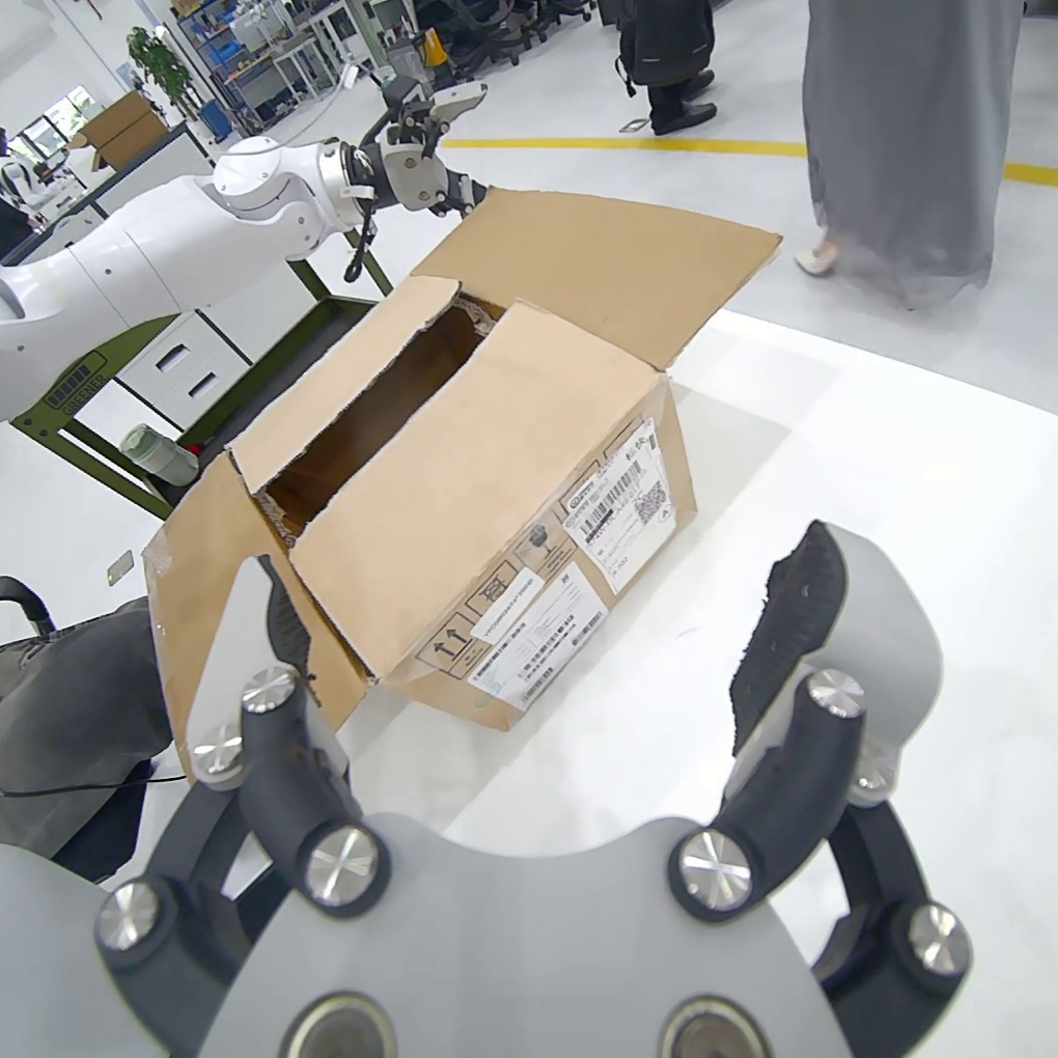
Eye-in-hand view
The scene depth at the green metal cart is 71 cm.
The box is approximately 35 cm in width.
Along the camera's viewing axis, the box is 29 cm out.
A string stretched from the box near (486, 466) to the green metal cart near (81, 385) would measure 81 cm.
